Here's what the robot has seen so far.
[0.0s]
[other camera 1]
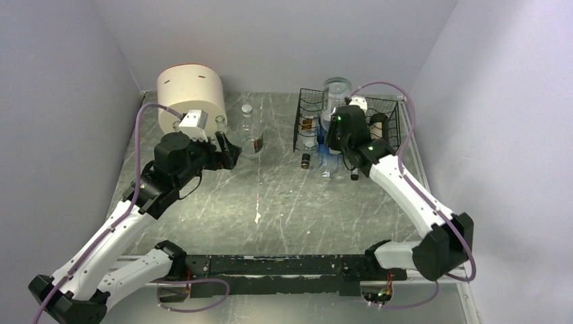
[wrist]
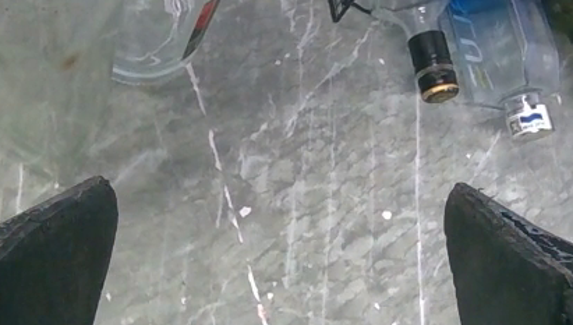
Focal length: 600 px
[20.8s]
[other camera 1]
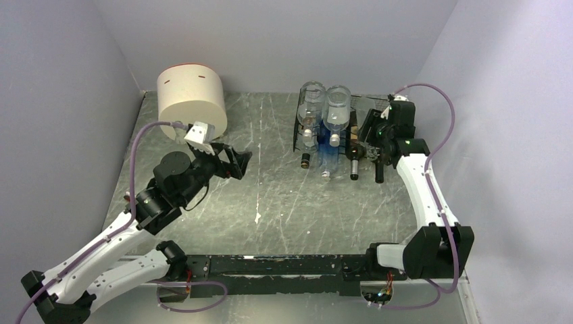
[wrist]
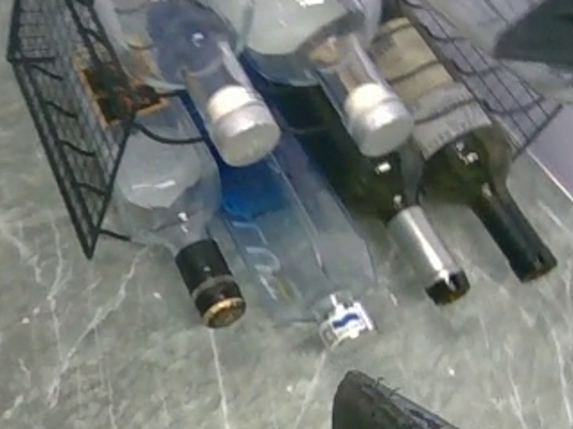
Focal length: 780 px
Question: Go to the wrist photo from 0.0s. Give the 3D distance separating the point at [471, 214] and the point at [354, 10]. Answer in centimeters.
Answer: 40.7cm

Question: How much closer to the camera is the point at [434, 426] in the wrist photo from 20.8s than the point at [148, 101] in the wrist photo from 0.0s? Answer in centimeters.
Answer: 31.2cm

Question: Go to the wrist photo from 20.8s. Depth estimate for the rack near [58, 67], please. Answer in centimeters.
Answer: 53.3cm

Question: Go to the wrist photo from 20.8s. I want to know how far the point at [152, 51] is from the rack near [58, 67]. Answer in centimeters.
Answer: 12.4cm

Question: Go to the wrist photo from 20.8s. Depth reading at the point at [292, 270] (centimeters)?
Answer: 51.0cm

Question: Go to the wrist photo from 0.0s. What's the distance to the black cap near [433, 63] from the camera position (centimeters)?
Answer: 44.1cm

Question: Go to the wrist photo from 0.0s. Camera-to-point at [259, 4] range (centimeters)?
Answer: 47.8cm

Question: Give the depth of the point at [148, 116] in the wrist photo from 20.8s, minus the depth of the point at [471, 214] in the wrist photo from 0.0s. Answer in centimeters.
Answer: 33.4cm

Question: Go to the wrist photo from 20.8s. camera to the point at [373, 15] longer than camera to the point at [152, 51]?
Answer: yes

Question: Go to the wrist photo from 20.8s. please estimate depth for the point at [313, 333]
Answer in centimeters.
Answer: 55.7cm

